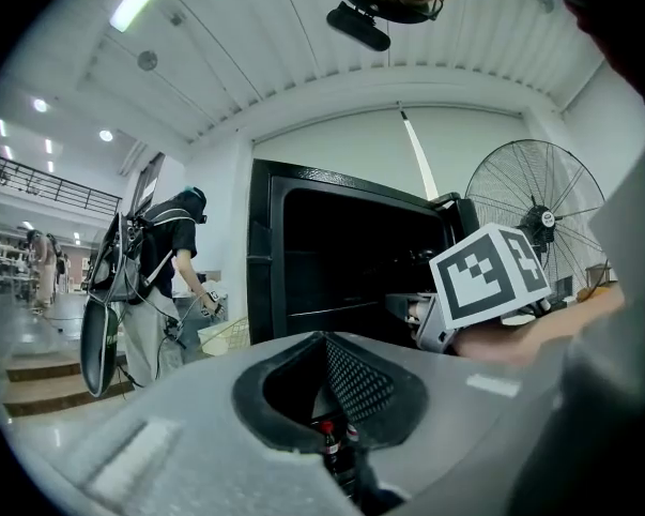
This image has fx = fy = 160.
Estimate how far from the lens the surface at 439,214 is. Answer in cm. Approximately 28 cm
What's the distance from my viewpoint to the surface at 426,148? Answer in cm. Approximately 114 cm
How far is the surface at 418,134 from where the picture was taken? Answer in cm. Approximately 117 cm
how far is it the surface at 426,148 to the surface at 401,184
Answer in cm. Approximately 48 cm
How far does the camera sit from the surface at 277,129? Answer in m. Approximately 1.58 m
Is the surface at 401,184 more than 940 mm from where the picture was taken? Yes
